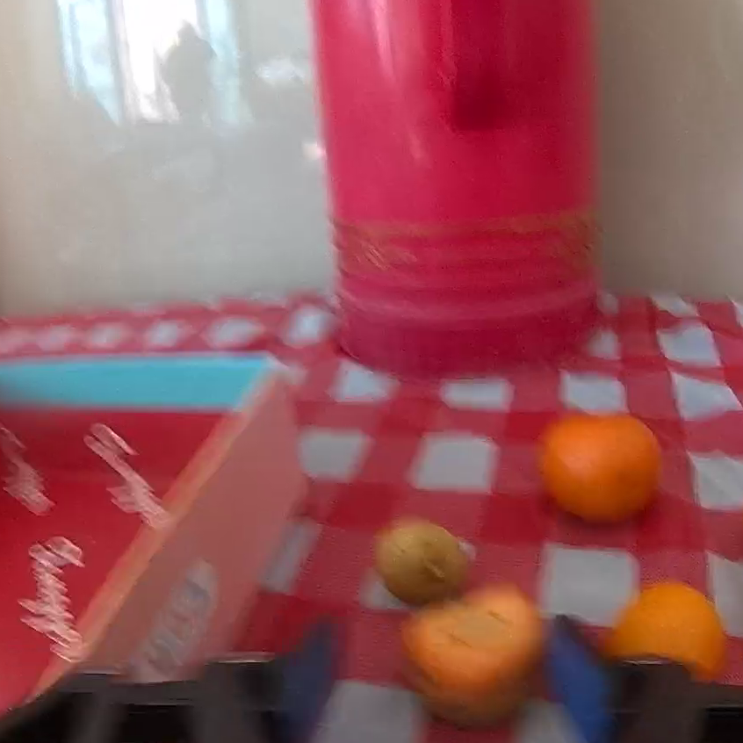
Tapping the orange at pixel (602, 465) on its right edge sends it which way, away from the centre or toward the centre of the image?
toward the centre

Which side should I shove the red printed cardboard box at pixel (2, 524) from, right or left, so it slides out of the frame across the more distant side edge?
left

